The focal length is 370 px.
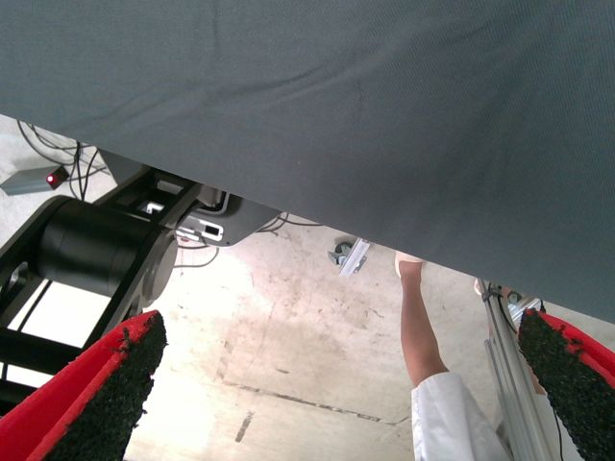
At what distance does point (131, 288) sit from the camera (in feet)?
1.49

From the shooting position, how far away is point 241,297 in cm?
170.9

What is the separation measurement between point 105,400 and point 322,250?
55.62 inches

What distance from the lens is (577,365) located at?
78mm

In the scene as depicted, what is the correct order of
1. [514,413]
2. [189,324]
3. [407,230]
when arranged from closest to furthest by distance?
[407,230] < [514,413] < [189,324]

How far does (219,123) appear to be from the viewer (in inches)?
8.18

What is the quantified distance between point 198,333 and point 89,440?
199.8cm

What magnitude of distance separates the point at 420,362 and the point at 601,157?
86.1 cm

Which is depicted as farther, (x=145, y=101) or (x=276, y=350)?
(x=276, y=350)

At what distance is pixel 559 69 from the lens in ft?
0.56

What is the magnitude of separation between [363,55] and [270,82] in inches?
1.91

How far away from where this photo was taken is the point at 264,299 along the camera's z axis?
169.9 centimetres

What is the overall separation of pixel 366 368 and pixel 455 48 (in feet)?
6.58

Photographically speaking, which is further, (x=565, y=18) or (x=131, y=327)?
(x=565, y=18)

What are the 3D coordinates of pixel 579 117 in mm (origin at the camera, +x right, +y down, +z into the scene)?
(136, -61, 185)

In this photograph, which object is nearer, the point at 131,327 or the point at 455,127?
the point at 131,327

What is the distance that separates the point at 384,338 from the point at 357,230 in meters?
1.68

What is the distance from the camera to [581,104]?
0.594ft

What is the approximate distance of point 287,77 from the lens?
0.19m

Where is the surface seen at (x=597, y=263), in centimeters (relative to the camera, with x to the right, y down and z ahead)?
(18.9, 1.7, 24.2)

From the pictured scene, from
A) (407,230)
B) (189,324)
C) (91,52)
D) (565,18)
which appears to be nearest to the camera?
(565,18)

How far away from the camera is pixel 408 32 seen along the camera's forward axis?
169mm

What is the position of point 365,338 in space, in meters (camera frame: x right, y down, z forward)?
(0.272, 0.499, 1.832)
